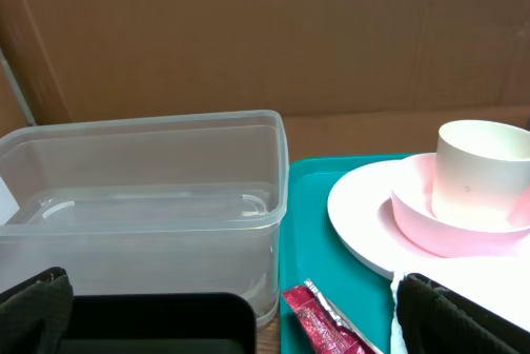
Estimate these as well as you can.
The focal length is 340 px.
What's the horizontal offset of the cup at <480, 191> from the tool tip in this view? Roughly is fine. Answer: Right: 20 centimeters.
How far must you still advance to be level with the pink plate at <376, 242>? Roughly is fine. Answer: Approx. 18 centimeters.
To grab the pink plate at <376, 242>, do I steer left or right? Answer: Right.
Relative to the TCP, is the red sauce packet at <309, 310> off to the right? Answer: Yes.
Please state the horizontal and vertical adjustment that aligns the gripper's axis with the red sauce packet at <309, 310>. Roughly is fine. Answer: Right: 5 centimeters; down: 13 centimeters.
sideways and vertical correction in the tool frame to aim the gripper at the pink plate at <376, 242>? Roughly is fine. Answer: Right: 13 centimeters; down: 13 centimeters.
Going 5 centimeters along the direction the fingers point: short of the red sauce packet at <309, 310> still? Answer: Yes.
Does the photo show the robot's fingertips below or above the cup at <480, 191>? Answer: Below.
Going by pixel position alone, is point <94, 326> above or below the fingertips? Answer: Below.
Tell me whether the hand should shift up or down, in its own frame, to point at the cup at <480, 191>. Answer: Down.
